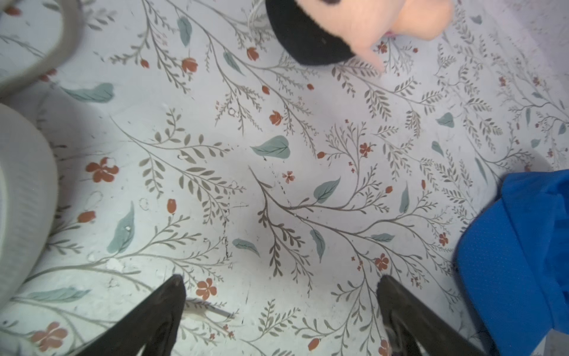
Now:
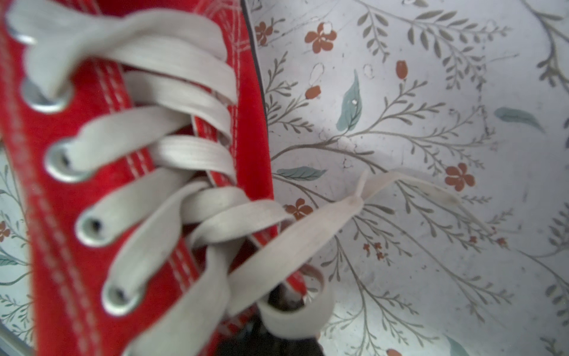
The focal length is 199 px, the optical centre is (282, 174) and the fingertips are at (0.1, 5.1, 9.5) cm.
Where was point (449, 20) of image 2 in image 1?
[209, 176]
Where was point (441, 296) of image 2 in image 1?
out of view
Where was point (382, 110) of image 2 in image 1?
[151, 237]
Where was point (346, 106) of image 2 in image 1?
[119, 231]
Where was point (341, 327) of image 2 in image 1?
out of view
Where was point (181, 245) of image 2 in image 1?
out of view
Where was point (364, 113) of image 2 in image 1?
[135, 238]
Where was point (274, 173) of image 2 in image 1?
[24, 297]
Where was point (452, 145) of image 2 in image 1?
[204, 265]
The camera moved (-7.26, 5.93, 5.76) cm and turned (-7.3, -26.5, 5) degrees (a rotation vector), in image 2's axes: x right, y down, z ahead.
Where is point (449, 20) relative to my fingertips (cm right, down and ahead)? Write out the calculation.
Match in image 1: (209, 176)
Lens distortion: small
Without the rotation = (209, 176) rotated by (7.3, 26.5, -5) degrees = (303, 153)
Parallax in x = 303 - 449 = -146 px
Pixels from centre = 303 - 282 = 21 px
Depth = (focal length * move right - pixels from centre * move ahead) / parallax = (199 * (-7.26) - 21 * 5.76) / (-146) = (-1444.74 - 120.96) / (-146) = -1565.7 / (-146) = 10.7 cm
Right of the camera: about 9.0 cm
Down from the camera: about -7.7 cm
From the fingertips = (right, down, depth) - fingertips = (9.0, -7.7, 10.7) - (0.1, 5.1, 9.5) = (8.9, -12.8, 1.2) cm
Between the fingers? no
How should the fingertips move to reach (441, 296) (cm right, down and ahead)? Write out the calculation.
Match in image 1: out of view, so can't triangulate
Depth by eye: about 11.1 cm
Right of the camera: about 8.9 cm
Down from the camera: about 6.4 cm
From the fingertips = (right, down, depth) - fingertips = (8.9, 6.4, 11.1) - (0.1, 5.1, 9.5) = (8.8, 1.3, 1.6) cm
Between the fingers? no
